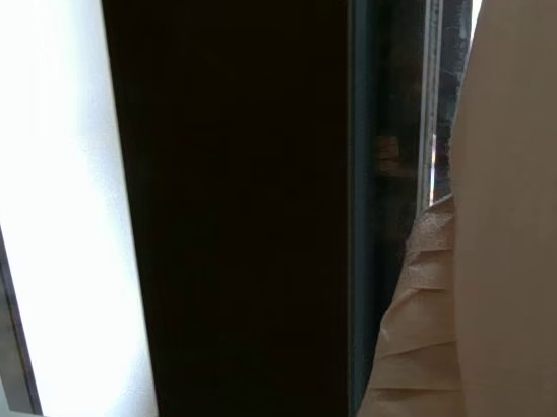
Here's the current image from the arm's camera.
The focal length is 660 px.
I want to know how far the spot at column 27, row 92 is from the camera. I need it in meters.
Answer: About 1.497 meters
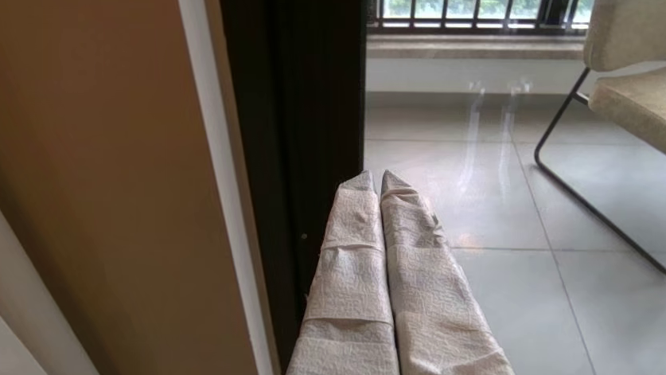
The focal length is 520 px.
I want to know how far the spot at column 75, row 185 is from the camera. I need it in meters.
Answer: About 0.417 meters
